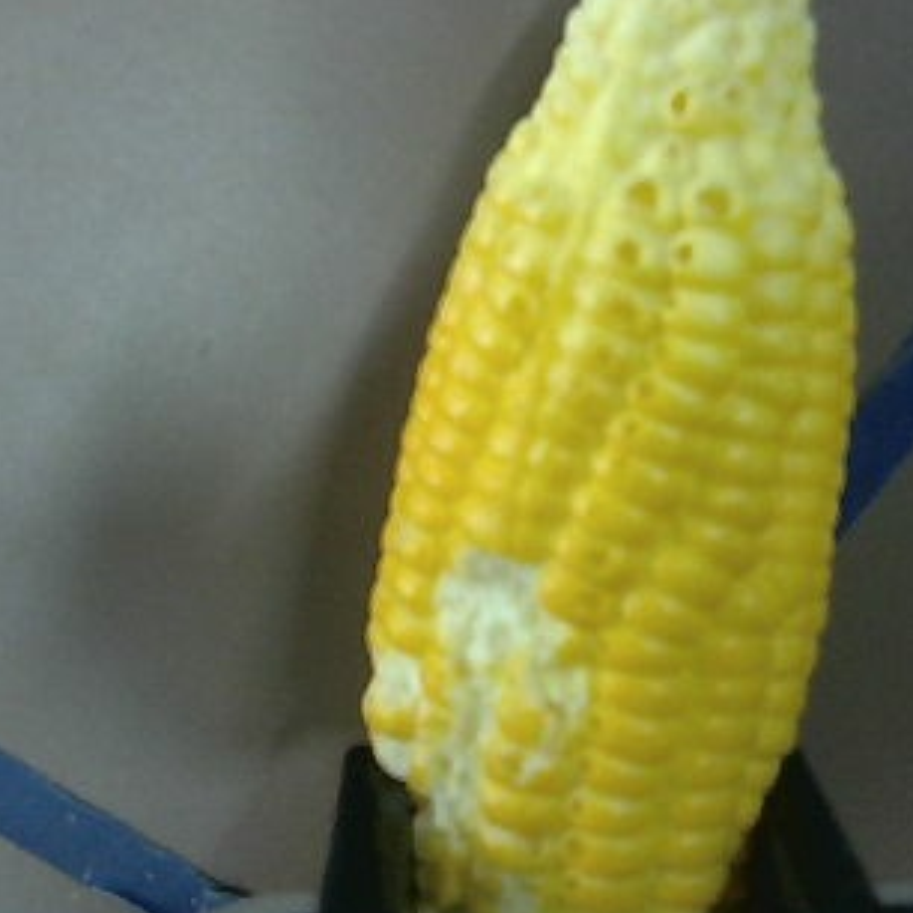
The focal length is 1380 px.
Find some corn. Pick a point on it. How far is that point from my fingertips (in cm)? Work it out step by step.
Where the fingertips would meet: at (568, 826), depth ≈ 16.0 cm
Corn: at (595, 616), depth ≈ 12.4 cm
Ahead = object depth − fingertip depth = 12.4 − 16.0 = -3.6 cm
Right of the fingertips ≈ 0.0 cm
Down from the fingertips ≈ -3.2 cm
Total distance = √(ahead² + right² + down²) = √((-3.6)² + 0.0² + (-3.2)²) = 4.8 cm
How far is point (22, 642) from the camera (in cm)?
16.9
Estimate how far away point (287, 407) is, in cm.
16.5
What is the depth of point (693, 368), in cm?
12.0
